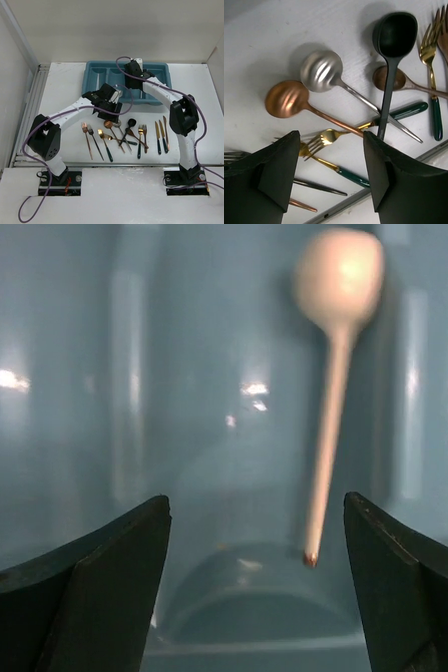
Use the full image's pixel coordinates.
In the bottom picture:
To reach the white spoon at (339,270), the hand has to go right.
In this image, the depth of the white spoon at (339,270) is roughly 18.2 cm.
